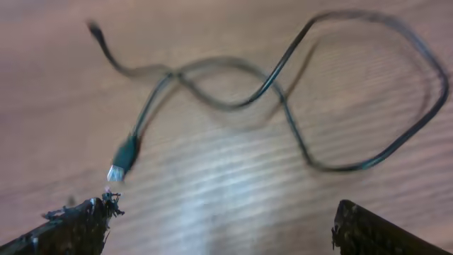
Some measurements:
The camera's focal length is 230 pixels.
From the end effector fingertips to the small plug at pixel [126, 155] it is 18.2 cm.
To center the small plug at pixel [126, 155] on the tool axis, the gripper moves 10.5 cm to the left and 5.8 cm down.
